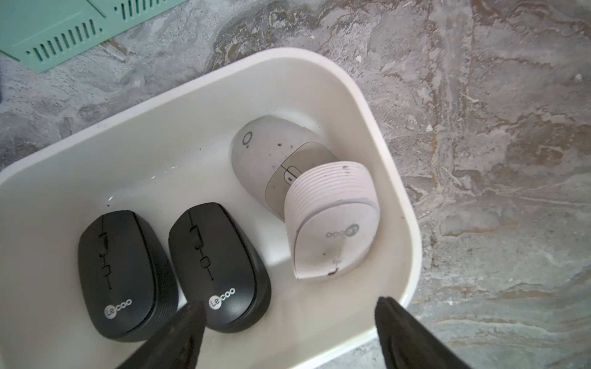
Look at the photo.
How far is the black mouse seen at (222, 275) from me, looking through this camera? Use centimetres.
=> 14.8 cm
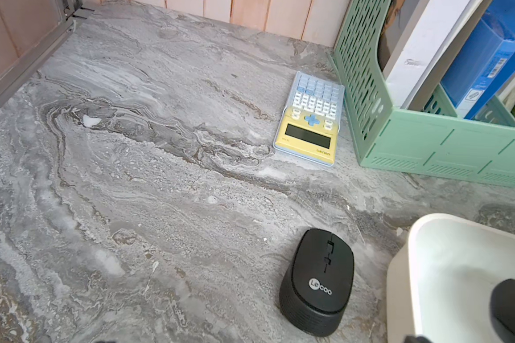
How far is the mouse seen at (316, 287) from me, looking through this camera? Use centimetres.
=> 25.0 cm
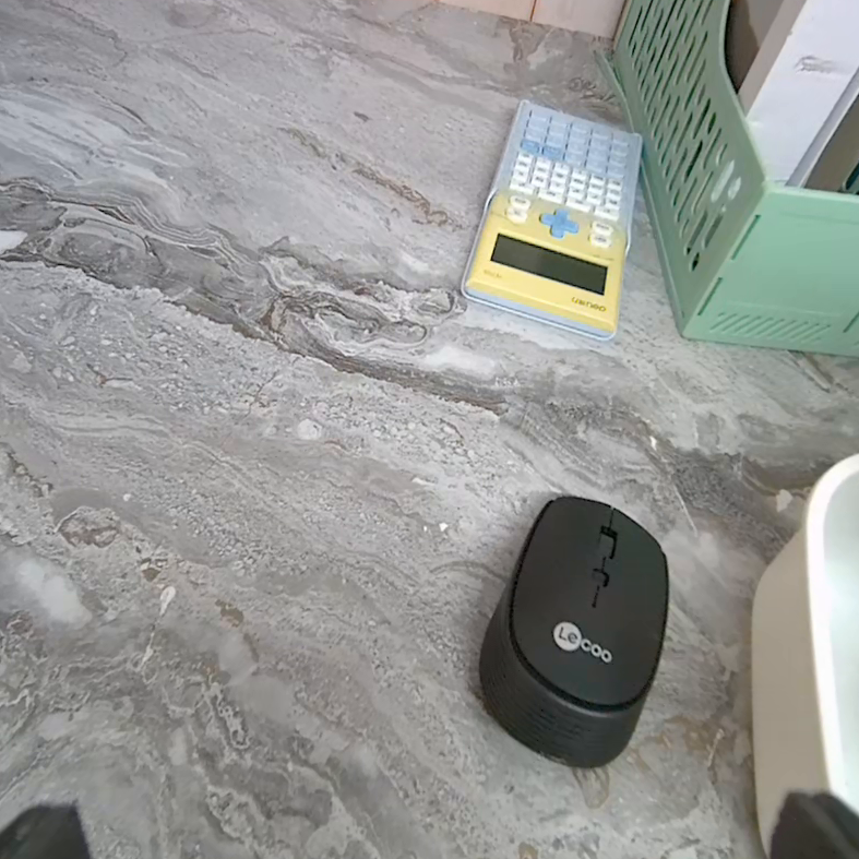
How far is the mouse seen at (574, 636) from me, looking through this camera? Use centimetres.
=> 24.4 cm
